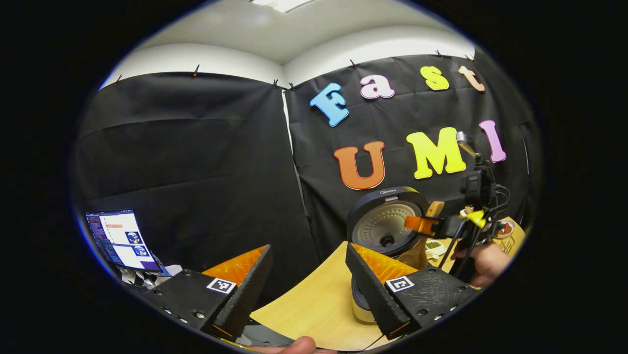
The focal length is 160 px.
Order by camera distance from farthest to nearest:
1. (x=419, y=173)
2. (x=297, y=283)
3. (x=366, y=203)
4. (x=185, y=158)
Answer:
(x=297, y=283), (x=419, y=173), (x=185, y=158), (x=366, y=203)

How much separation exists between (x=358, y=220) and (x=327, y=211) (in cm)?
70.6

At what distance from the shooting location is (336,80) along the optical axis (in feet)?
3.08

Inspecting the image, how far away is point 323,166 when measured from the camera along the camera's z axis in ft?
3.33

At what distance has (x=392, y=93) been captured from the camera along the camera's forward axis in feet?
2.52

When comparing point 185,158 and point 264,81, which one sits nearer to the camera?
point 185,158

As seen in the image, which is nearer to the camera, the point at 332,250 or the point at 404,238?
the point at 404,238

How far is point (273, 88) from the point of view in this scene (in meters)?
0.99

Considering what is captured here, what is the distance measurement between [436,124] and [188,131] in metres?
1.33

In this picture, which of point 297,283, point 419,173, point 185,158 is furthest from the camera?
point 297,283

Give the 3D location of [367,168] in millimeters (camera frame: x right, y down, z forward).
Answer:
(327, -63, 891)

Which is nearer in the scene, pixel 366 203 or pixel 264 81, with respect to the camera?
pixel 366 203

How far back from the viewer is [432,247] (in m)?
0.47

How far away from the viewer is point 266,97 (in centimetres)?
94.2

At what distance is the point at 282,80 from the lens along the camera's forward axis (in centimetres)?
154.5

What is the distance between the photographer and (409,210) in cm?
31.9

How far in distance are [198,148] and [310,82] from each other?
0.97m

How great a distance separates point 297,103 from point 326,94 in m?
0.23

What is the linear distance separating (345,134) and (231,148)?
2.258 ft

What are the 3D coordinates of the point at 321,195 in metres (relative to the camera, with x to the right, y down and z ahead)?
(0.055, 0.132, 1.022)

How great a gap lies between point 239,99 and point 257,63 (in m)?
1.10

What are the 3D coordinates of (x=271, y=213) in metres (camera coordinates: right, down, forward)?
(-0.247, 0.237, 0.883)

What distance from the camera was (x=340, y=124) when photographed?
959 millimetres
